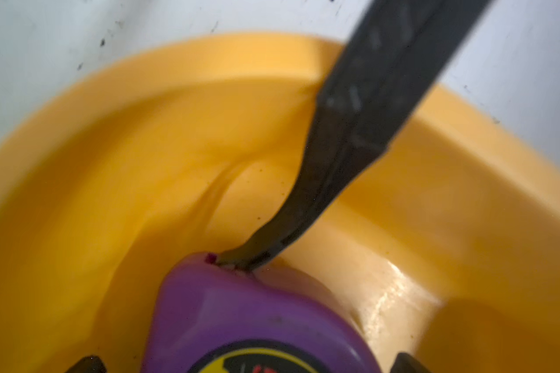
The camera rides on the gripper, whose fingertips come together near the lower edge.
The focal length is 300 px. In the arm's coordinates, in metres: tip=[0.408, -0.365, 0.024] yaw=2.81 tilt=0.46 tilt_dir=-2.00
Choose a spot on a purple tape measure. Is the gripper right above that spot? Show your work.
Purple tape measure: at (254, 351)
Where the gripper would land: (247, 368)
Gap right in the picture ≈ 0.000 m
Gap up in the picture ≈ 0.018 m
Picture right, in the arm's axes = (cos(yaw), sin(yaw)) = (cos(2.81), sin(2.81)) = (-0.946, 0.326)
Picture up, in the arm's axes = (-sin(yaw), cos(yaw)) = (-0.326, -0.946)
Move = gap right × picture right + gap up × picture up = 0.000 × (-0.946, 0.326) + 0.018 × (-0.326, -0.946) = (-0.006, -0.017) m
Target = tip + move = (0.408, -0.365) + (-0.006, -0.017) = (0.402, -0.382) m
Distance to move = √((-0.006)² + (-0.017)²) = 0.018 m
Lined up (within 0.02 m)? 0.018 < 0.02, so yes
